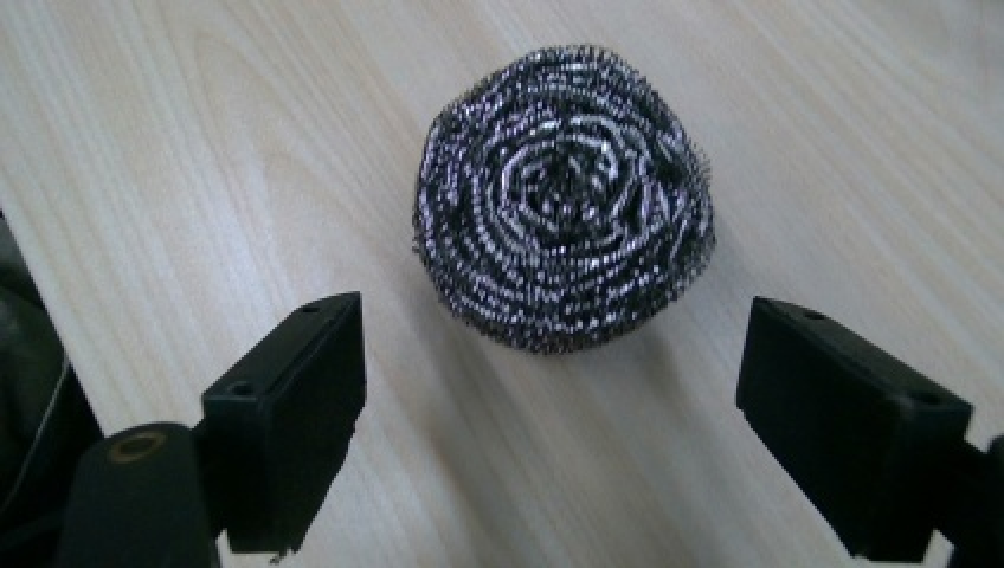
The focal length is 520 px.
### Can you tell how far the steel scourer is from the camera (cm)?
About 9.2 centimetres

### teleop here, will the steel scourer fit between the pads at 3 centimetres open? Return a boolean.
False

